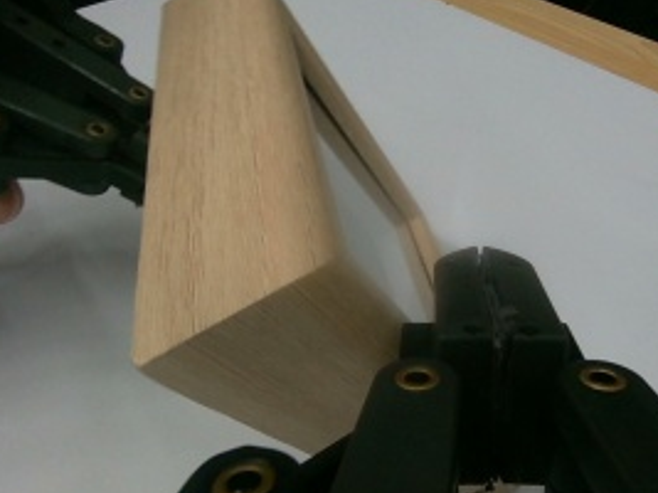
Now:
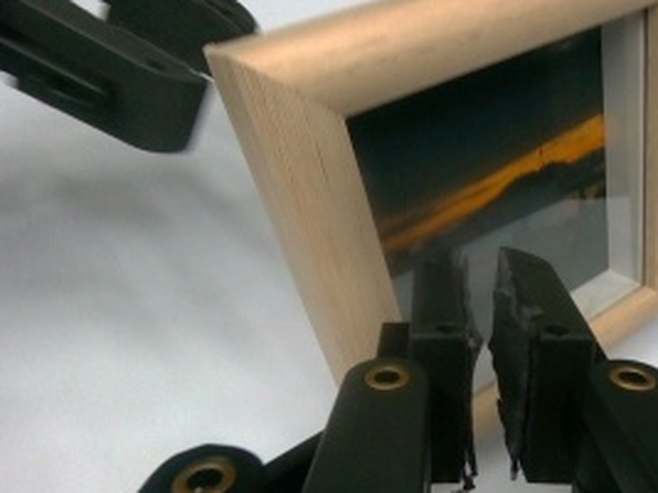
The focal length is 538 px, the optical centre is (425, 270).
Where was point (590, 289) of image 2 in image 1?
hidden
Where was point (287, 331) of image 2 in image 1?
hidden
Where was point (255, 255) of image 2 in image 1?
hidden
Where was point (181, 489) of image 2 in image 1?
on the gripper
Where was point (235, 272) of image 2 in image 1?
hidden
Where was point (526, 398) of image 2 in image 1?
on the gripper
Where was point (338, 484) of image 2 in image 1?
on the gripper
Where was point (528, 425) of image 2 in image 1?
on the gripper
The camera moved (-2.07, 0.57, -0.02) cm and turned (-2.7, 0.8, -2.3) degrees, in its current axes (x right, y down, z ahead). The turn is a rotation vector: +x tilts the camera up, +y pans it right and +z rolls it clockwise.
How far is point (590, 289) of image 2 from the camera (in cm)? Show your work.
In image 1: hidden, so can't triangulate
Depth ~ 17.3 cm
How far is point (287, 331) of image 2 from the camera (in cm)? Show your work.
In image 1: hidden, so can't triangulate
Depth ~ 19.5 cm
